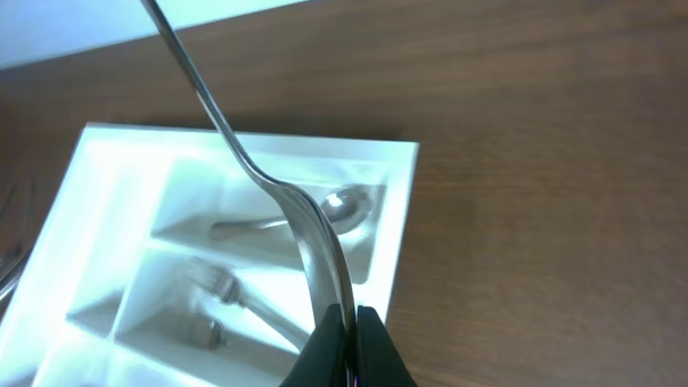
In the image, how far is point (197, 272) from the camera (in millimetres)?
393

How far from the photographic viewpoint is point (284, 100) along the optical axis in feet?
1.389

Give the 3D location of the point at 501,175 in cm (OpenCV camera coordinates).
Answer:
(13.1, -1.5, 30.5)

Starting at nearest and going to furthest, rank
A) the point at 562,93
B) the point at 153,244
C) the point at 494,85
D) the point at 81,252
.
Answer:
the point at 562,93 < the point at 494,85 < the point at 153,244 < the point at 81,252

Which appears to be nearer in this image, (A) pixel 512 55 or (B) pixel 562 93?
(B) pixel 562 93

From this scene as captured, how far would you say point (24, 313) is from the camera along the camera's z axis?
16.50 inches

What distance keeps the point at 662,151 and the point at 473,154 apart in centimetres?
13.3

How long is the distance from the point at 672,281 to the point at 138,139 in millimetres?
505

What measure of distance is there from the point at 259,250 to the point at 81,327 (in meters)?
0.213

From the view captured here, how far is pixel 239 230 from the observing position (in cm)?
38.6

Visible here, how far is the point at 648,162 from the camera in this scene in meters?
0.267

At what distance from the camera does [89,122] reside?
22.27 inches

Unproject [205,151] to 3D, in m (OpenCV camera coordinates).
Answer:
(-0.140, -0.042, 0.374)

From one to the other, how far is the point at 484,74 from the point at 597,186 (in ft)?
0.447

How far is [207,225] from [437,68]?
0.958 feet

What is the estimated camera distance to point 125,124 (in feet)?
1.731

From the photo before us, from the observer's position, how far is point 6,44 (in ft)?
2.208

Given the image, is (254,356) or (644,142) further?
(254,356)

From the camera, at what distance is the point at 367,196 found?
1.111ft

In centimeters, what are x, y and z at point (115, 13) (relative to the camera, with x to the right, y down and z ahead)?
(-33.5, -26.5, 53.6)

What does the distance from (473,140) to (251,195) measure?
23.2 centimetres

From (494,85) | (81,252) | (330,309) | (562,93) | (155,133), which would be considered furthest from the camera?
(81,252)

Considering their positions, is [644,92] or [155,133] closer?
[644,92]
